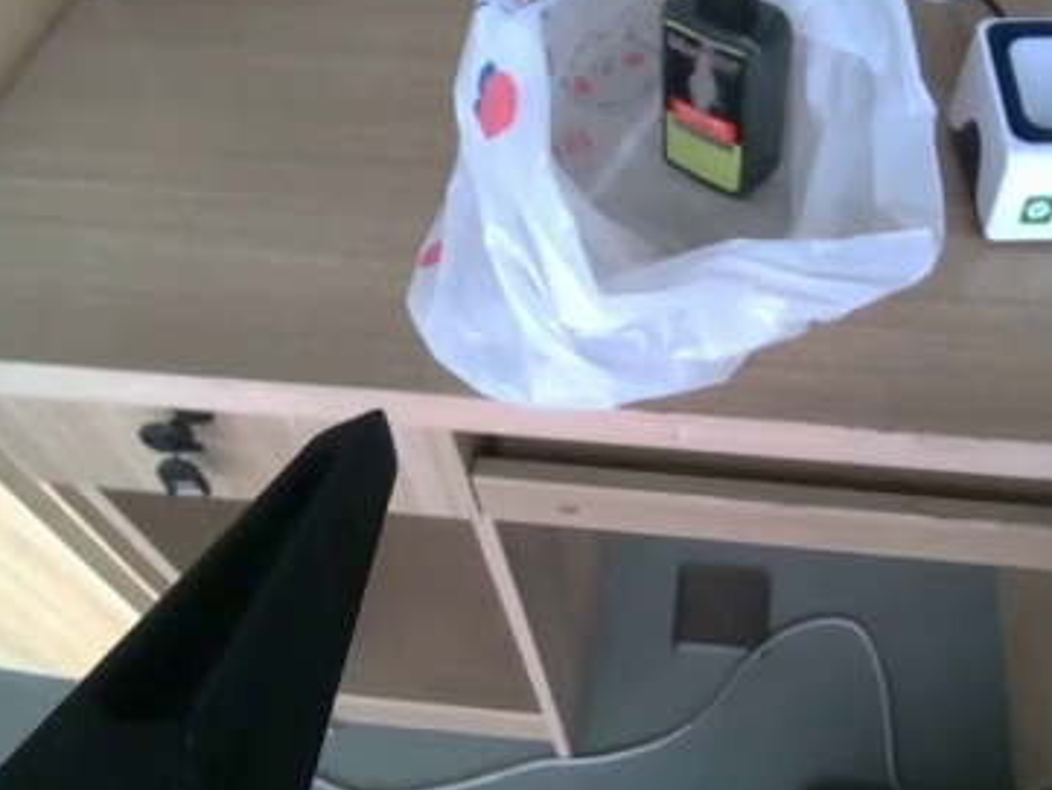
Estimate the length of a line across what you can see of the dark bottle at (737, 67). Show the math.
Actual span ≈ 6.6 cm
Edge pixels: (662, 67), (788, 67)
Span in the image = 788 - 662 = 126 px
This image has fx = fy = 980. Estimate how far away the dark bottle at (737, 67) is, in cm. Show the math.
Depth = focal length · actual span / span in the image = 980 · 6.6 / 126 = 51.3 cm
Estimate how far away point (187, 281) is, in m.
0.519
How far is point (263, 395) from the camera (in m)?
0.488
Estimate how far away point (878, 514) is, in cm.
55.0
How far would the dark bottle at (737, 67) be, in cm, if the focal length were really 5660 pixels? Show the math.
Depth = focal length · actual span / span in the image = 5660 · 6.6 / 126 = 296.5 cm
